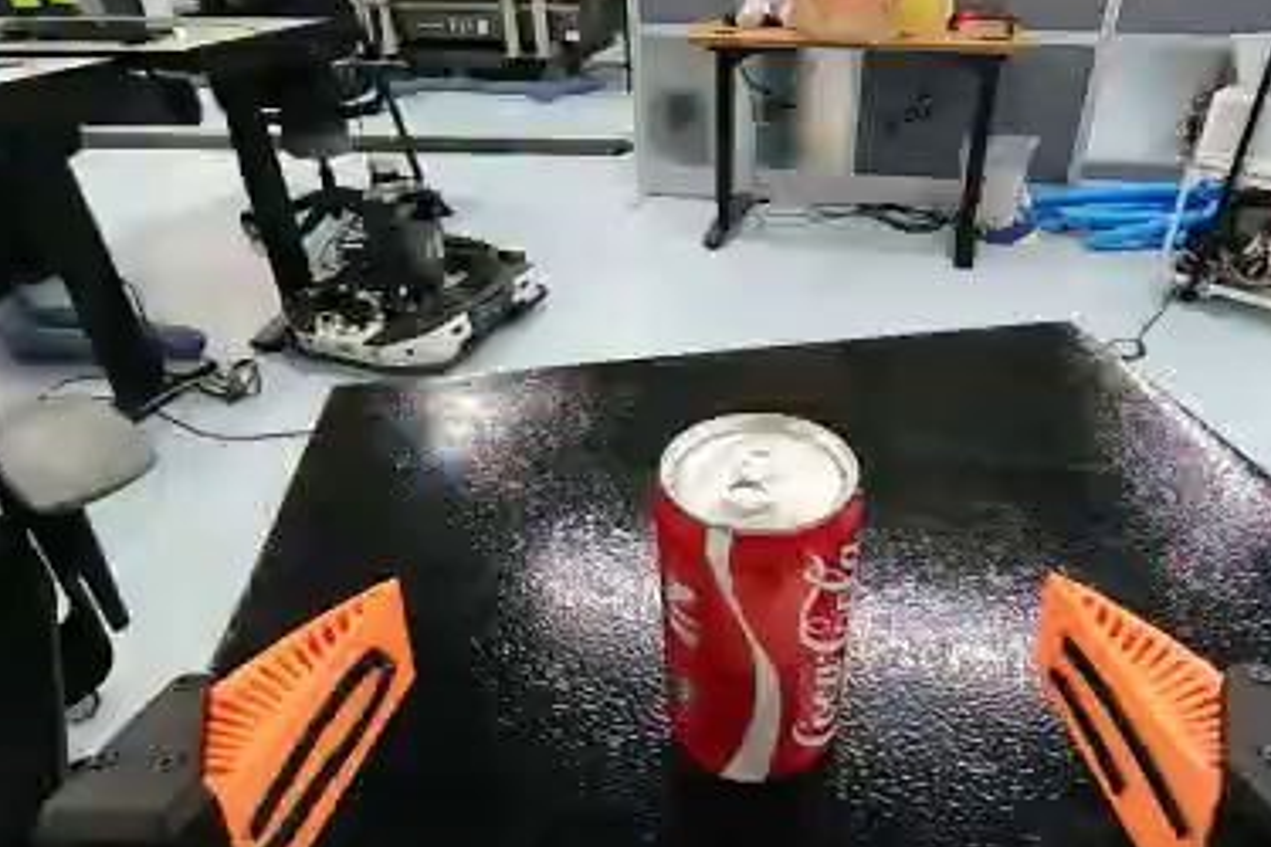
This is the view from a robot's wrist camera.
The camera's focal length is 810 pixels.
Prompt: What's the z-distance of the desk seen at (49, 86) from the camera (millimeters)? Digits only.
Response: 1472

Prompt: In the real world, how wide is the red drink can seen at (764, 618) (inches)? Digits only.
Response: 2

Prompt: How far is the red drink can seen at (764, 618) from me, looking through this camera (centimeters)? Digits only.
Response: 21

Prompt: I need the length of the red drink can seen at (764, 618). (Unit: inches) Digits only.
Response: 4

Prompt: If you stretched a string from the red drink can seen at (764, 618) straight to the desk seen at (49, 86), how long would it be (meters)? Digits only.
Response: 1.90

